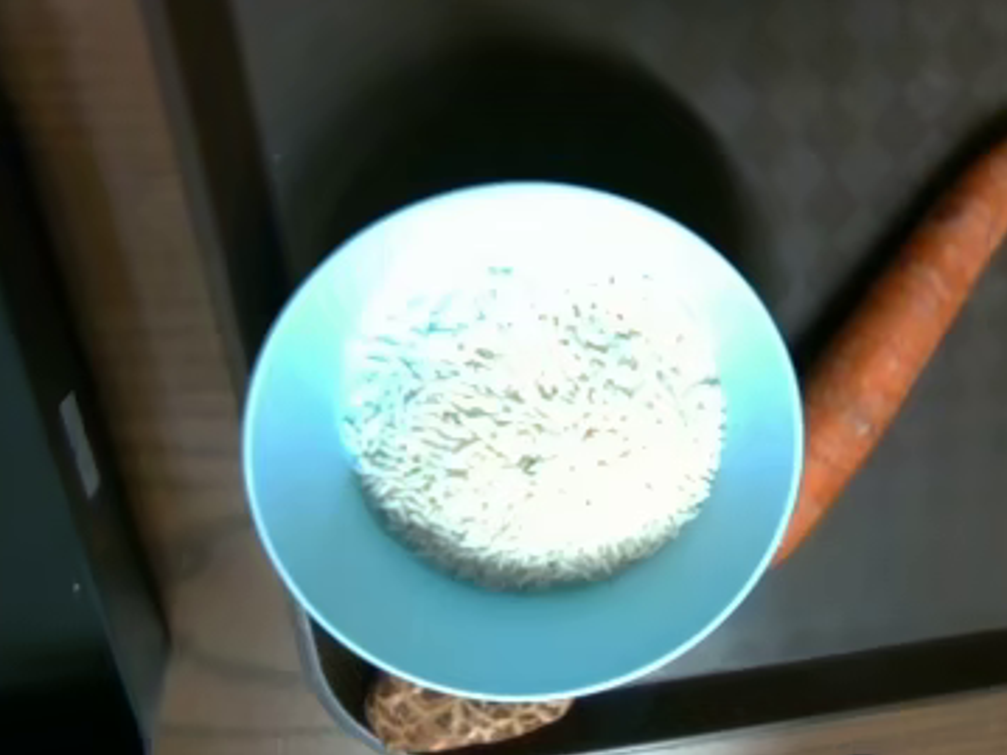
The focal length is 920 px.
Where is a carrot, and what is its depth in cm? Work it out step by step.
Location: (870, 366)
Edge pixels: (859, 308), (929, 355)
Apparent size = √((929 - 859)² + (355 - 308)²) = 84 px
Real size ≈ 2.1 cm
Distance = focal length × real size / apparent size = 920 × 2.1 / 84 = 23.0 cm
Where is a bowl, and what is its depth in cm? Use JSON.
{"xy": [509, 646], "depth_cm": 22.7}
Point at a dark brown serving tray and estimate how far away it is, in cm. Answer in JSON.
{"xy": [772, 102], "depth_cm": 22.0}
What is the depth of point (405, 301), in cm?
22.0
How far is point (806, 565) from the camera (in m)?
0.273
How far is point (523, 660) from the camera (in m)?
0.223
